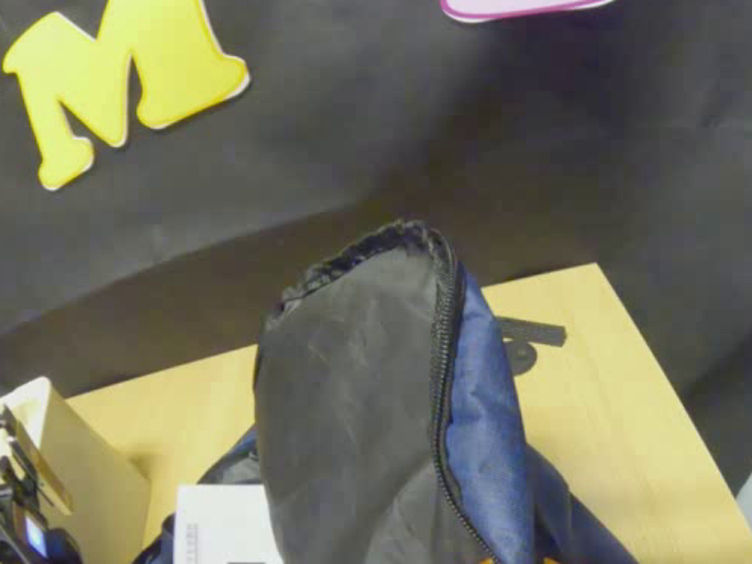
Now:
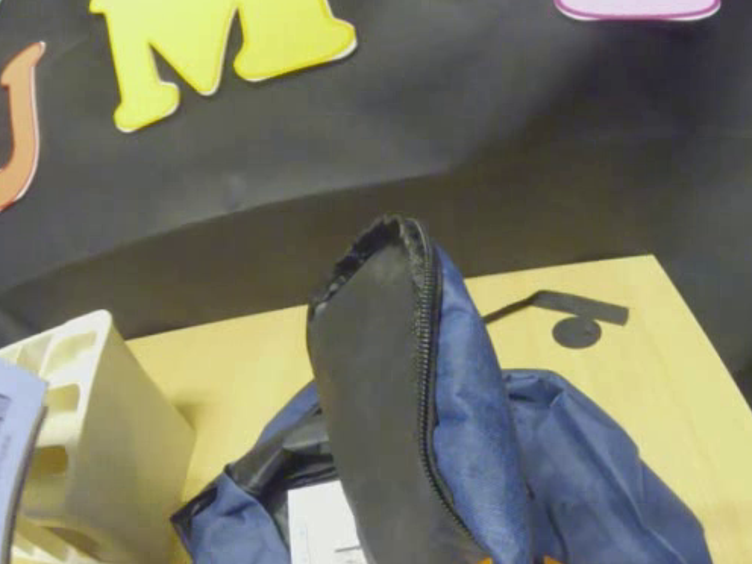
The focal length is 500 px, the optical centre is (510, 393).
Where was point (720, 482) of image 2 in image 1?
[662, 519]
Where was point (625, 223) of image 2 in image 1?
[558, 234]
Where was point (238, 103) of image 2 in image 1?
[149, 152]
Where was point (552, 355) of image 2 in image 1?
hidden
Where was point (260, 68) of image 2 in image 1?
[161, 115]
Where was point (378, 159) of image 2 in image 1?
[288, 196]
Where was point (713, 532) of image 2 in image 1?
out of view
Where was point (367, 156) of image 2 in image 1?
[277, 194]
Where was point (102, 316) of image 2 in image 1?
[42, 382]
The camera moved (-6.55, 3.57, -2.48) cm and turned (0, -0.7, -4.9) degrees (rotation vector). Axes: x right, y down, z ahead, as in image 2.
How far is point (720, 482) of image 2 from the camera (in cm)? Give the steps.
Match in image 1: (662, 519)
Lens distortion: too large to triangulate
Depth ≈ 39.8 cm
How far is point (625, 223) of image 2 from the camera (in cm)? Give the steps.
Match in image 1: (558, 234)
Lens distortion: too large to triangulate
Depth ≈ 59.5 cm
